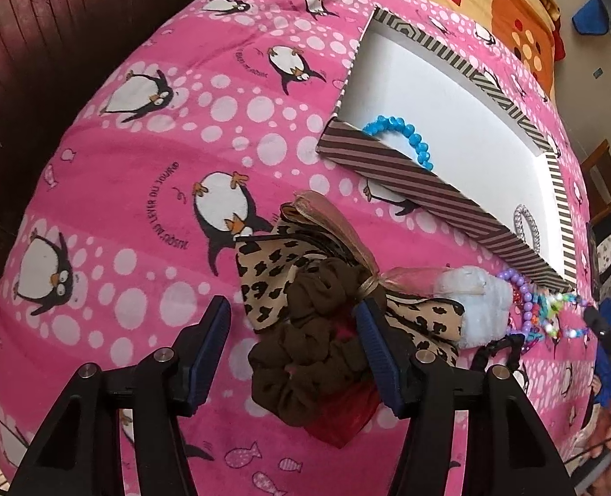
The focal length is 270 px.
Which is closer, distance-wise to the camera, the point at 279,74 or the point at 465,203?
the point at 465,203

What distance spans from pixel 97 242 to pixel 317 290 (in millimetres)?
118

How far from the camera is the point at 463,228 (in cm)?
18.4

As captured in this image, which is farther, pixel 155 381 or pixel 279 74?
pixel 279 74

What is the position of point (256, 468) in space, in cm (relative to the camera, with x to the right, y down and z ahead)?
(-2.5, 12.0, 11.1)

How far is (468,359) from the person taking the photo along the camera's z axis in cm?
16.7

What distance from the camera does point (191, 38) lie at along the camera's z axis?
15.9 centimetres

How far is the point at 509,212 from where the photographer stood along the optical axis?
0.222 m

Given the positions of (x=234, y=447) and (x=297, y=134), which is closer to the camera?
(x=234, y=447)

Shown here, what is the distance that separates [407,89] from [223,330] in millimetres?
255

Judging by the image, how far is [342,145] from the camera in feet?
0.501

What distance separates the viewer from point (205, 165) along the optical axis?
14.5 centimetres

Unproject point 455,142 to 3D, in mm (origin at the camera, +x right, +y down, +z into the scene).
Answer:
(144, -98, 218)

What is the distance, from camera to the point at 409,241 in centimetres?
17.3

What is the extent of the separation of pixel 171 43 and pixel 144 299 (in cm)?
19.5

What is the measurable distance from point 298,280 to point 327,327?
0.99 inches

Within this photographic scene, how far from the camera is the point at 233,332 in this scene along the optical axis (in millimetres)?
128
